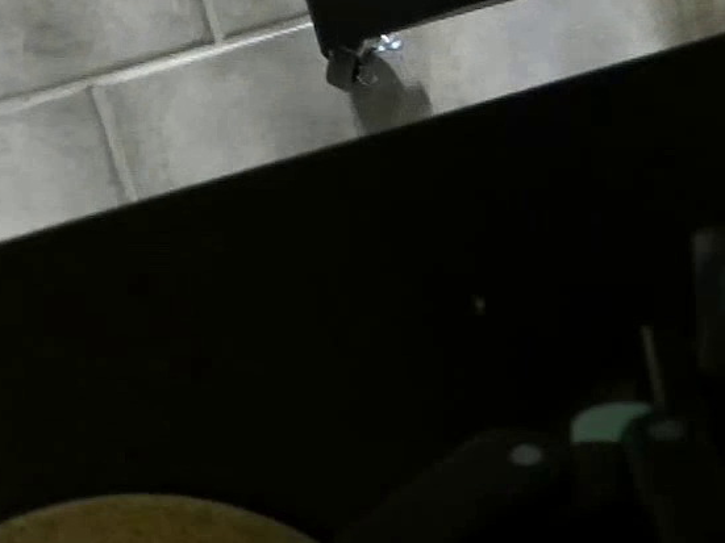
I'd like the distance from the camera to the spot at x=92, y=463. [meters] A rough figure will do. I'd estimate 0.29 m.
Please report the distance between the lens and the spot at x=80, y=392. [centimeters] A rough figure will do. It's 29 cm away.
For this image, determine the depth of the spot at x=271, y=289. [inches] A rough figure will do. 11 in or so.
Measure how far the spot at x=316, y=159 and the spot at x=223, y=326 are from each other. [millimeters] Looks like 54 mm.
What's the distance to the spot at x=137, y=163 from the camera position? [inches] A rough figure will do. It's 41 in away.
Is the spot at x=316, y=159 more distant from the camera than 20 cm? Yes.
